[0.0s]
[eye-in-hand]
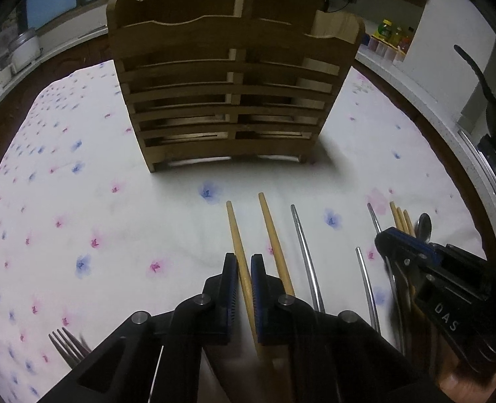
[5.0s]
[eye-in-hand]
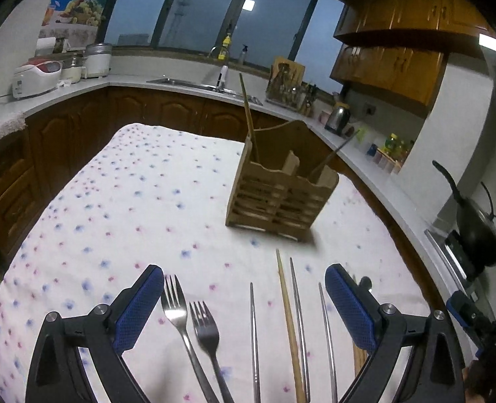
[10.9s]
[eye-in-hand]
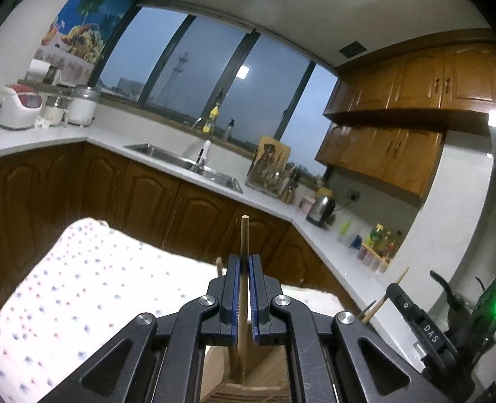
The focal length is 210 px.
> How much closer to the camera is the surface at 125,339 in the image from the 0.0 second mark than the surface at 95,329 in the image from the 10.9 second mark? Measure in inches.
5.7 inches
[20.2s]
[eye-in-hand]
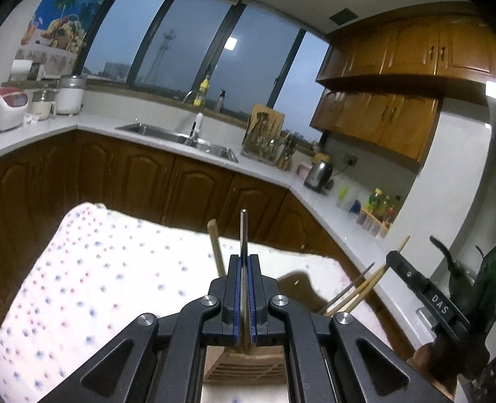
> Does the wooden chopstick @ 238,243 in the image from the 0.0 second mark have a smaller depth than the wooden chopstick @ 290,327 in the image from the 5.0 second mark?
Yes
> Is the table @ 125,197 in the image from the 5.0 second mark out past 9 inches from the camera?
Yes
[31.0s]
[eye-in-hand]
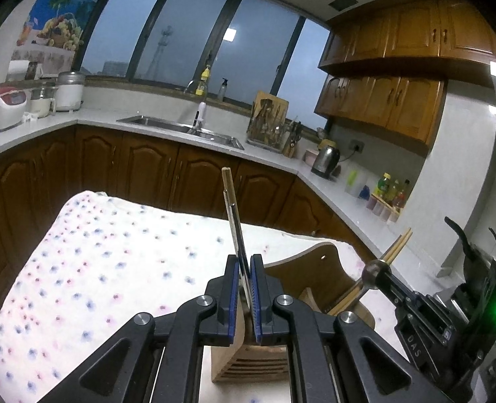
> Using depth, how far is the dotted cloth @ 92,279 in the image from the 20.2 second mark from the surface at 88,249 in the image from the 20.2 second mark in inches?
Roughly 3.2 inches
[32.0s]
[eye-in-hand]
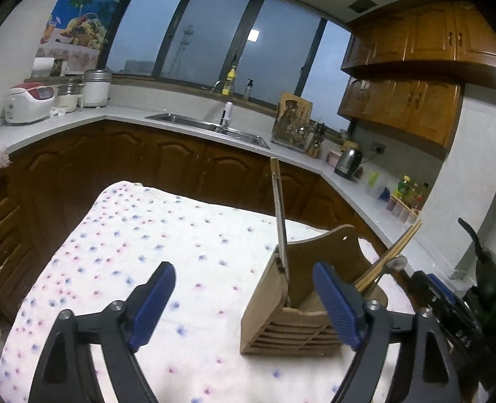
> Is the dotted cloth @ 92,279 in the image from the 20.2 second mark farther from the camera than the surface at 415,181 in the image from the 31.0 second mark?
No
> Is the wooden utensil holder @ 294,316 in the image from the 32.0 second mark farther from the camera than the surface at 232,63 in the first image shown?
Yes
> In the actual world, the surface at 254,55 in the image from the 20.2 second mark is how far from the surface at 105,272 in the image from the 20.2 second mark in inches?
Roughly 79.6 inches
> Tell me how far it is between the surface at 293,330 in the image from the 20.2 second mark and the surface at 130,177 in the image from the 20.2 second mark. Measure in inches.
Roughly 54.7 inches
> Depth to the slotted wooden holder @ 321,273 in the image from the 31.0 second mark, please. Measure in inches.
Roughly 8.5 inches
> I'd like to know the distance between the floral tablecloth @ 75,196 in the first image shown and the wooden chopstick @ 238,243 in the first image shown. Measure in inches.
Roughly 6.7 inches
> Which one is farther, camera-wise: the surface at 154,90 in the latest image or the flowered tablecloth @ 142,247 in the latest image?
The surface at 154,90 in the latest image
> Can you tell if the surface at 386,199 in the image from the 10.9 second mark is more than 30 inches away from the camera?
Yes
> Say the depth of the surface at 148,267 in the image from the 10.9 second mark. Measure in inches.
Roughly 15.5 inches
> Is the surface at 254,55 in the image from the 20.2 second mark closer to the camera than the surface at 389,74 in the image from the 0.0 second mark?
No
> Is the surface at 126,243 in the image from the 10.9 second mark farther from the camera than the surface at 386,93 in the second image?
No
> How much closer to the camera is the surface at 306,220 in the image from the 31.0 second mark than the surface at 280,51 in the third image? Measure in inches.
14.0 inches
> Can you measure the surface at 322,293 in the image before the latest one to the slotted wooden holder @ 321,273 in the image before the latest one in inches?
Roughly 1.4 inches
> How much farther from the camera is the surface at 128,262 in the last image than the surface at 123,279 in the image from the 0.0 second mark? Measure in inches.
7.5 inches
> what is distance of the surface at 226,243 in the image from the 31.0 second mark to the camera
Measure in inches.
Roughly 18.4 inches
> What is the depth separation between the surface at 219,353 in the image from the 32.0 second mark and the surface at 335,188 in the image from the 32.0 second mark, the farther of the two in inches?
Roughly 35.5 inches
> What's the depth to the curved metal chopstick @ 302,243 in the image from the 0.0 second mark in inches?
Roughly 5.9 inches
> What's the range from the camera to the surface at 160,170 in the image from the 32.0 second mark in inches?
Roughly 51.9 inches
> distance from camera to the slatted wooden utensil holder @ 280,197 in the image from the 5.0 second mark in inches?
Roughly 13.6 inches
